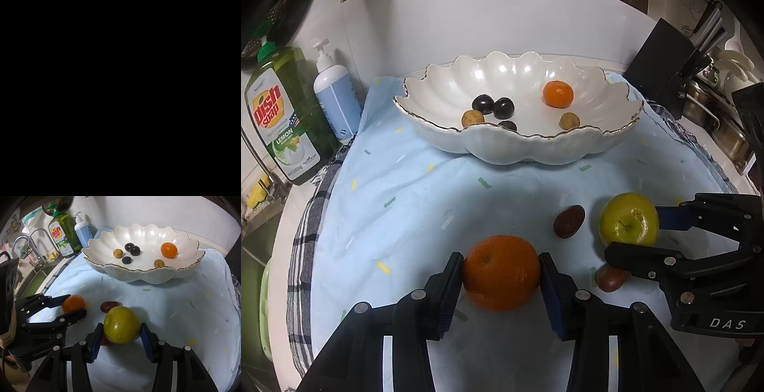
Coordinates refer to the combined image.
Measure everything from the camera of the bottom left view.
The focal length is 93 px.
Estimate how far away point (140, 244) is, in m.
0.259
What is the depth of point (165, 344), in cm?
7.1
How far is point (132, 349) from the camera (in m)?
0.113
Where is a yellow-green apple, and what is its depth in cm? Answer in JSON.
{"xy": [121, 324], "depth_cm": 9.4}
